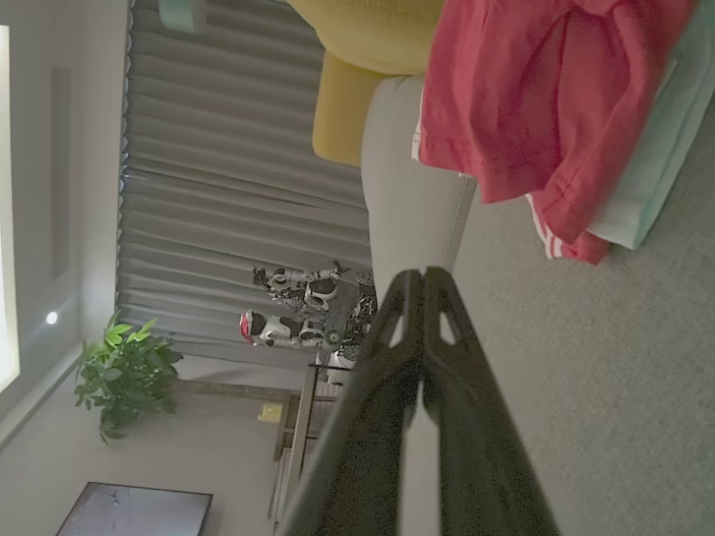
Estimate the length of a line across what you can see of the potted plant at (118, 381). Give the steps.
True span ≈ 71.3 cm
Opposite edges: (85, 407), (171, 341)
Apparent span = √((171 − 85)² + (407 − 341)²) = 108 px
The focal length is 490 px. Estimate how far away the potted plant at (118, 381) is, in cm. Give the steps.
Depth = focal length × true span / apparent span = 490 × 71.3 / 108 = 323.5 cm
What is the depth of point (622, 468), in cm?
19.1
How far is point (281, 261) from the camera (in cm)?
404.1
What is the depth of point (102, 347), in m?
3.405
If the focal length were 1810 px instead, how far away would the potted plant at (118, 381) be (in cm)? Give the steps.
Depth = focal length × true span / apparent span = 1810 × 71.3 / 108 = 1194.9 cm
